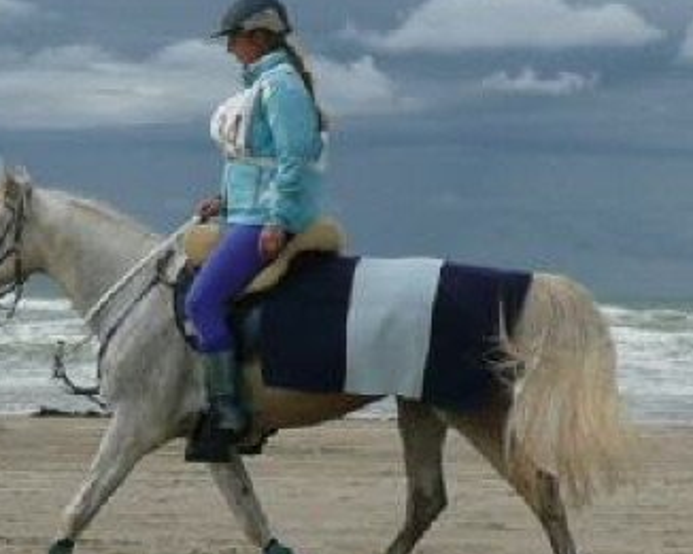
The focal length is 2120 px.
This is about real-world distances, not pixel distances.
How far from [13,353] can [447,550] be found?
2107cm

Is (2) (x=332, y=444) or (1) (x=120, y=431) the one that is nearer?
(1) (x=120, y=431)

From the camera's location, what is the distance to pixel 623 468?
808 centimetres

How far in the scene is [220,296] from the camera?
8.07 metres

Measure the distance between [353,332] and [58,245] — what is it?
4.79 ft

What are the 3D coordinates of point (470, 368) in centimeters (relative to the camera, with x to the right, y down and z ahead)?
(47, 35, 803)

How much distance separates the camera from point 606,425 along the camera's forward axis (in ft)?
26.5

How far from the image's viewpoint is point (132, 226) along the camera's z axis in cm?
879

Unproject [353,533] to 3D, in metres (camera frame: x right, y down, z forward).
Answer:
(0.04, 1.49, 12.24)

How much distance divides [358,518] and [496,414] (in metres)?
5.02

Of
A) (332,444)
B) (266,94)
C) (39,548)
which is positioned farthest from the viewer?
(332,444)

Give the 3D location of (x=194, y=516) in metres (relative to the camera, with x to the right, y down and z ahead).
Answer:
(-0.92, 1.45, 12.75)

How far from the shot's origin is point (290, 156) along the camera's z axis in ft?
26.1

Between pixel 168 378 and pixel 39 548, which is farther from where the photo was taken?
pixel 39 548

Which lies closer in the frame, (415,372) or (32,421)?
(415,372)

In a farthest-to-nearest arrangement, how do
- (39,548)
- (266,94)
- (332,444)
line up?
(332,444), (39,548), (266,94)

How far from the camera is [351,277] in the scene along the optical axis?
26.7 ft

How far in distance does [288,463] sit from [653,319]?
2652cm

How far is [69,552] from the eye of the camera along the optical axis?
836cm

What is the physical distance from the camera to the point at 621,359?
106ft

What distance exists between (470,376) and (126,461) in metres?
1.38

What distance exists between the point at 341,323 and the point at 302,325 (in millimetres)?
147

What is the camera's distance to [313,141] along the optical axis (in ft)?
26.3
